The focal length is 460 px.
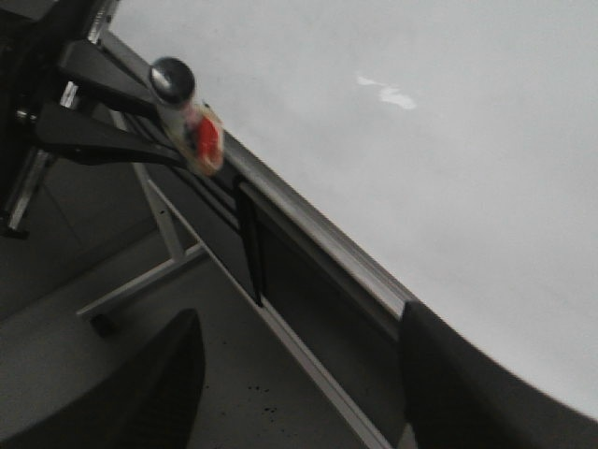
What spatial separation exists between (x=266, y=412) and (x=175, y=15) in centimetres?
92.1

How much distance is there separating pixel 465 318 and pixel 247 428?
942 mm

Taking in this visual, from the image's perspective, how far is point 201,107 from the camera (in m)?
0.181

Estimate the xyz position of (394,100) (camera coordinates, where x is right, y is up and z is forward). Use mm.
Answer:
(60, 74, 296)

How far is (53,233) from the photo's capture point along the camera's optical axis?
46.20 inches

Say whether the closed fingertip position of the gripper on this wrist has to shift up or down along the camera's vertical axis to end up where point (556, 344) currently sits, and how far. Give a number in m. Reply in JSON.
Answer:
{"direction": "down", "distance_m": 0.035}

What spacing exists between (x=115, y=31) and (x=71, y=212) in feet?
2.479

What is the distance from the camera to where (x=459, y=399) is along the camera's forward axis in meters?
0.079

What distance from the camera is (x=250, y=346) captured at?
1203 mm

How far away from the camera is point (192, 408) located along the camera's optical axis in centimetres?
10.1

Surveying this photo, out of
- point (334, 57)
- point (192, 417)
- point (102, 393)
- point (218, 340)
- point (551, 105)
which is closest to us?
point (102, 393)

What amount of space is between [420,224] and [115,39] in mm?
435

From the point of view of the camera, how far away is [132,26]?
0.513 m

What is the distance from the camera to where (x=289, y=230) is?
1.177 ft

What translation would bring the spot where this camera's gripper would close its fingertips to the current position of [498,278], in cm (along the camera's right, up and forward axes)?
(10.7, -0.3, 13.7)

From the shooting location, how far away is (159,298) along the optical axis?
4.272 feet

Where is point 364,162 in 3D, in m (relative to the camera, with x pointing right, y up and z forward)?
(0.042, 0.036, 0.310)

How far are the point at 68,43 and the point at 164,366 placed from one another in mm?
196

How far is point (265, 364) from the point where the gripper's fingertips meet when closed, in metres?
1.111

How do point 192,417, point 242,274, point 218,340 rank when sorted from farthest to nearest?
point 218,340
point 242,274
point 192,417

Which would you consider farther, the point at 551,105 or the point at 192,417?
the point at 551,105

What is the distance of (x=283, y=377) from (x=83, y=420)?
3.738 ft

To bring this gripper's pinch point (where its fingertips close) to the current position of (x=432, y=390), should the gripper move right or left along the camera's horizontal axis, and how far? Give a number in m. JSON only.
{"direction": "right", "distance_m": 0.025}

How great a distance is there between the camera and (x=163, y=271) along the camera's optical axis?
129.0cm

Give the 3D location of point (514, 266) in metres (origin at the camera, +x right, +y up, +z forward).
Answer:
(0.114, -0.028, 0.248)

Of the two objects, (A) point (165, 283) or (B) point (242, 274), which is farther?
(A) point (165, 283)

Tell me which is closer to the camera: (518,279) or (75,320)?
(518,279)
